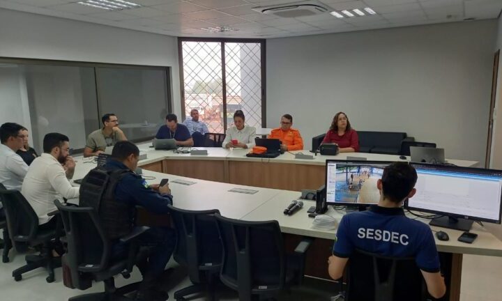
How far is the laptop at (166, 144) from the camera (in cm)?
516.4
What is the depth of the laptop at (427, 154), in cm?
348.6
